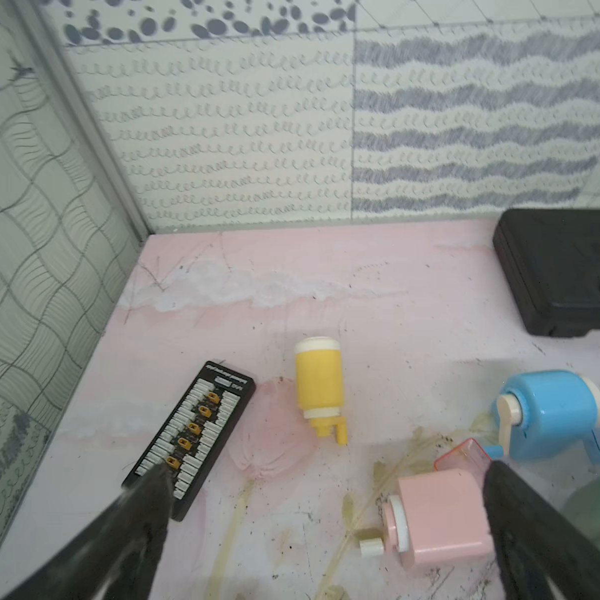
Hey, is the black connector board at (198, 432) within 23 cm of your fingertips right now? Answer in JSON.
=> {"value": false}
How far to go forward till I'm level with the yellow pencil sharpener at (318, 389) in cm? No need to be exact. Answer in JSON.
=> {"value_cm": 18}
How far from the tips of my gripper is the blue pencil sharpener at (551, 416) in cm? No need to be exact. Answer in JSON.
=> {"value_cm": 28}
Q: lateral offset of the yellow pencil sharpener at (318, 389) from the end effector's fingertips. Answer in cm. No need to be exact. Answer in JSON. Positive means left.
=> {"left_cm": 1}
